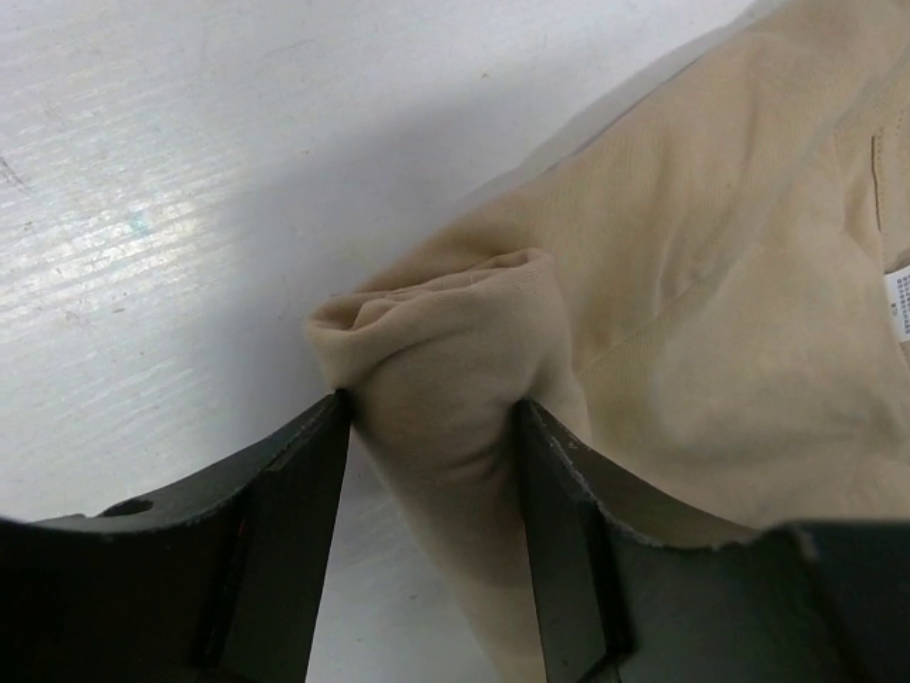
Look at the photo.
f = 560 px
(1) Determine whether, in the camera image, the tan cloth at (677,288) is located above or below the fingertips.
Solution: The tan cloth at (677,288) appears above the fingertips in the camera image.
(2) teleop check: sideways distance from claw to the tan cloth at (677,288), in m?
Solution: 0.084 m to the right, approximately.
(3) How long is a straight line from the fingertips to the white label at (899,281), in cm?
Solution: 21.0 cm away.
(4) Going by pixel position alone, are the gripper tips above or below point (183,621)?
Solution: In the picture, the gripper tips are above point (183,621).
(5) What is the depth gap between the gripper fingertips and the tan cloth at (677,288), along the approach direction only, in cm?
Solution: Something like 5.9 cm.
